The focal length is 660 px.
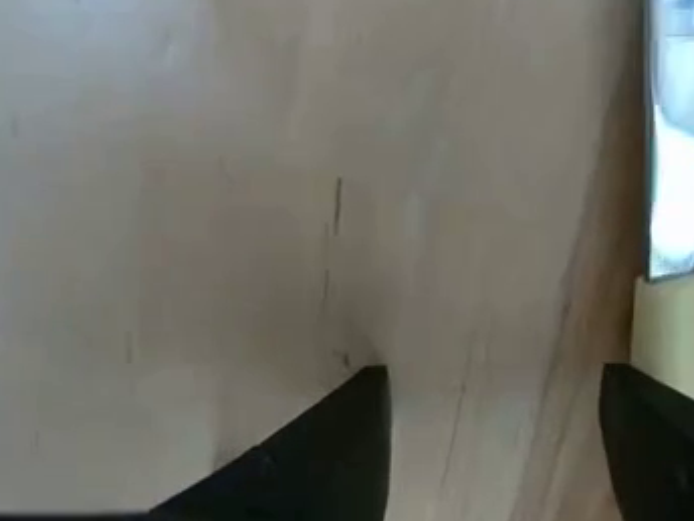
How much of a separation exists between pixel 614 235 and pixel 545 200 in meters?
0.014

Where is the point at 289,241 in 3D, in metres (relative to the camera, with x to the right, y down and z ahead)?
(-0.008, -0.003, 0.103)

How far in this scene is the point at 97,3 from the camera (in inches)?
3.64

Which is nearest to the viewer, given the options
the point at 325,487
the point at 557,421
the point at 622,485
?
the point at 325,487

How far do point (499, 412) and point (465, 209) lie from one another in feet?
0.126

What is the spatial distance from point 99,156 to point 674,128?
8.4 cm

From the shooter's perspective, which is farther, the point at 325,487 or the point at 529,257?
the point at 529,257

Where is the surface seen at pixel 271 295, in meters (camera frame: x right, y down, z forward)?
(-0.011, 0.006, 0.106)

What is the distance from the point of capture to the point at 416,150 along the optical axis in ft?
0.327

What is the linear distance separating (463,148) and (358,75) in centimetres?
1.9

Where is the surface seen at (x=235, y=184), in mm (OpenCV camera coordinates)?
(-16, -11, 100)

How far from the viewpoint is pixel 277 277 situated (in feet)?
0.344

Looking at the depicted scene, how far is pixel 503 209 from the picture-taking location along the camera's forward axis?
10.3cm

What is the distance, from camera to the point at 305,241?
0.103m

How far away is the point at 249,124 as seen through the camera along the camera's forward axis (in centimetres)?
9.8

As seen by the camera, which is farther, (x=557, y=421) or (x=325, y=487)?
(x=557, y=421)

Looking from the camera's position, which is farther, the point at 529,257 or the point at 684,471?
the point at 529,257

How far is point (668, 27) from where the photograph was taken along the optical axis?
8.9 centimetres

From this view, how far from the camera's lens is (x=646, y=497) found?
0.273ft

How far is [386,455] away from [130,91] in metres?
0.063

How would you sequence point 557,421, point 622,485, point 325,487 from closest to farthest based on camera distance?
point 325,487, point 622,485, point 557,421

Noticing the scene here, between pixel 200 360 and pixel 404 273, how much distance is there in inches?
1.39

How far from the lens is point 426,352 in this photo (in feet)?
0.361
